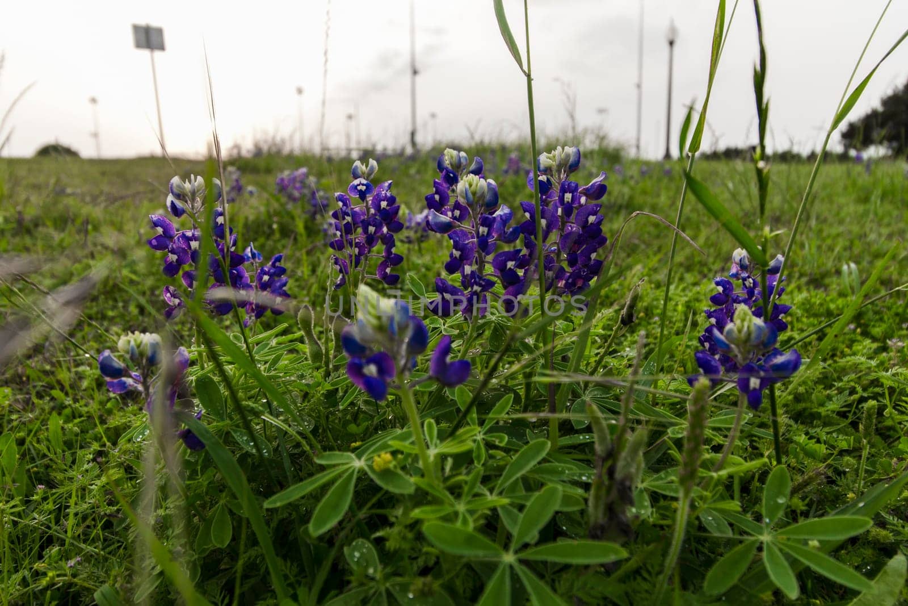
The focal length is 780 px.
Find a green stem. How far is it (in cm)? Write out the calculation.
Pixel: (670, 270)
Endpoints: (656, 372), (692, 154)
Size in the image = √((692 - 656)² + (372 - 154)²) = 221 px
Real size ≈ 10.9 cm
Depth = focal length × real size / size in the image = 780 × 10.9 / 221 = 38.5 cm
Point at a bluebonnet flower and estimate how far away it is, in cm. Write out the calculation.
Pixel: (467, 231)
Endpoints: (465, 153), (469, 316)
Size in the image = √((469 - 465)² + (316 - 153)²) = 163 px
Real size ≈ 8.3 cm
Depth = focal length × real size / size in the image = 780 × 8.3 / 163 = 39.7 cm
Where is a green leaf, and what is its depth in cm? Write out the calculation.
Pixel: (242, 495)
Endpoints: (185, 412), (287, 595)
Size in the image = √((287 - 185)² + (595 - 412)²) = 210 px
Real size ≈ 8.6 cm
Depth = focal length × real size / size in the image = 780 × 8.6 / 210 = 31.9 cm
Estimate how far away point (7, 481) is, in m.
0.44
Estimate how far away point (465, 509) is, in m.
0.30
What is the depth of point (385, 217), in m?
0.44
